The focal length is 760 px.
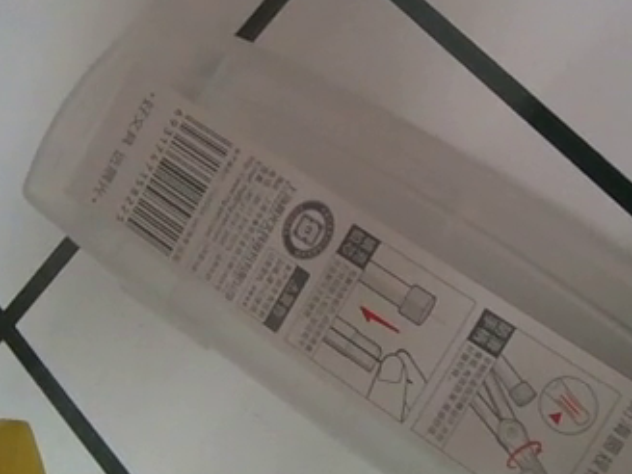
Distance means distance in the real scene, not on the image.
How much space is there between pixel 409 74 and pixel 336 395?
0.056m

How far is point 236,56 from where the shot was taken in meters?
0.140

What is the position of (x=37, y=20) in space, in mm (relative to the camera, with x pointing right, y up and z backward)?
(-56, 44, -156)

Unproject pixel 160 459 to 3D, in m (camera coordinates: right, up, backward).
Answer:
(-0.028, -0.040, -0.145)

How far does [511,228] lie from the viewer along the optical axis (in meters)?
0.121

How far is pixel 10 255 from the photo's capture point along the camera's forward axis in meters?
0.158

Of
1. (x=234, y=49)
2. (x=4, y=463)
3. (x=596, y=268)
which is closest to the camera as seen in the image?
(x=4, y=463)

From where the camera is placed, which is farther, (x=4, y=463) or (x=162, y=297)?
(x=162, y=297)

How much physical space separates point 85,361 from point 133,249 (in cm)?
2.4

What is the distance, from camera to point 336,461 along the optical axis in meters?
0.133

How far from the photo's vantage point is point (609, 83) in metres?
0.116

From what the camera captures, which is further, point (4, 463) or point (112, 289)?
point (112, 289)

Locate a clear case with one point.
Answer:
(409, 361)

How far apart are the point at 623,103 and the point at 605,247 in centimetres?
2.3

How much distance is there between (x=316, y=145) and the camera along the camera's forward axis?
0.436ft

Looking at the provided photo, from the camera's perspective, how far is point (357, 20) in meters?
0.131

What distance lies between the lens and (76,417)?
0.152 metres

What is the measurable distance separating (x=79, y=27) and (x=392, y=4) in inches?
2.53
